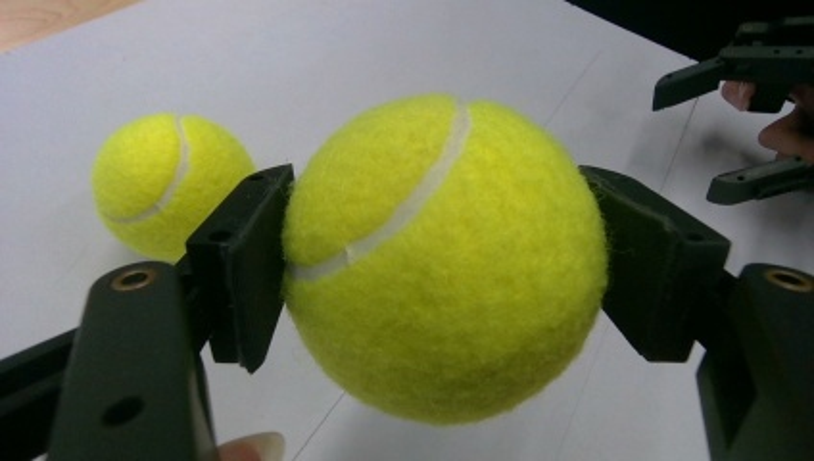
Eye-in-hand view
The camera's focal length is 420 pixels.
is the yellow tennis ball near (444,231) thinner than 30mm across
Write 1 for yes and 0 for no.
0
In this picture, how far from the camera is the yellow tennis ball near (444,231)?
Roughly 72mm
